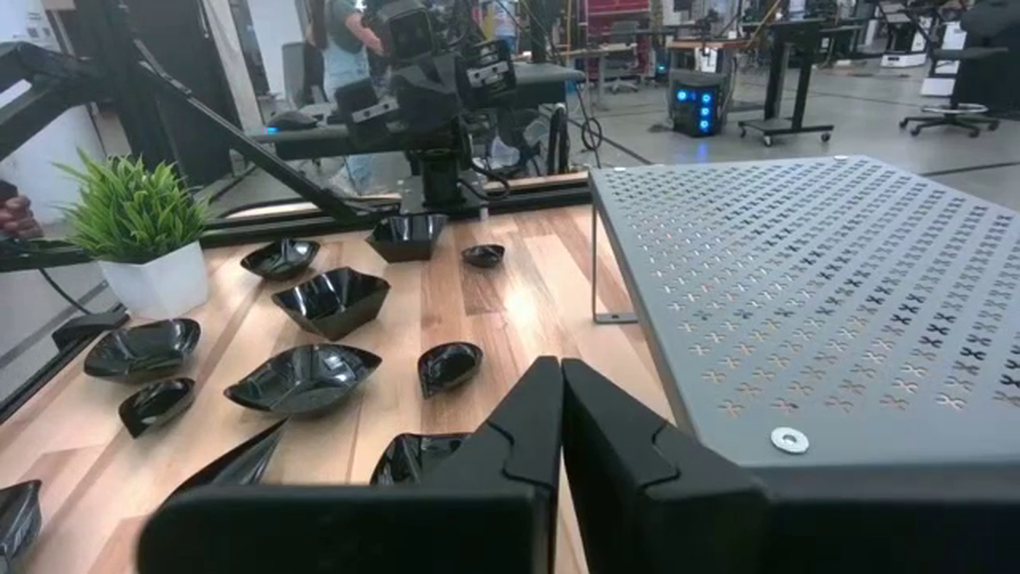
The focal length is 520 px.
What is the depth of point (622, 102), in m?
5.29
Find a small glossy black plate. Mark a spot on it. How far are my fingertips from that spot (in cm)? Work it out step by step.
Where the fingertips would meet: at (563, 379), depth ≈ 10.9 cm
Small glossy black plate: at (451, 361), depth ≈ 40.7 cm
Ahead = object depth - fingertip depth = 40.7 - 10.9 = 29.8 cm
Right of the fingertips ≈ -5.9 cm
Down from the fingertips ≈ 3.6 cm
Straight-line distance = sqrt(ahead^2 + right^2 + down^2) = sqrt(29.8^2 + (-5.9)^2 + 3.6^2) = 30.6 cm
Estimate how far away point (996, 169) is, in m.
3.45
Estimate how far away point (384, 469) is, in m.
0.30
